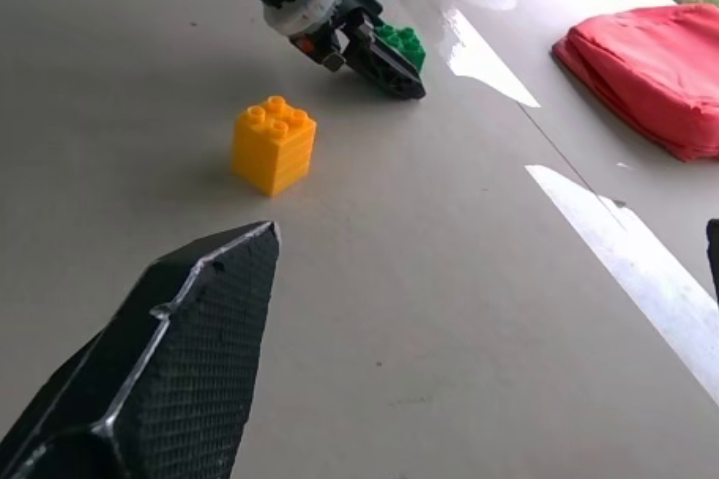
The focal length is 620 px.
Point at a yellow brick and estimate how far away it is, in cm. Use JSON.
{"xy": [273, 134], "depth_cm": 32.1}
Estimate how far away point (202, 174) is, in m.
0.34
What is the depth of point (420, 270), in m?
0.34
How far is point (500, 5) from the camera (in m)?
0.65
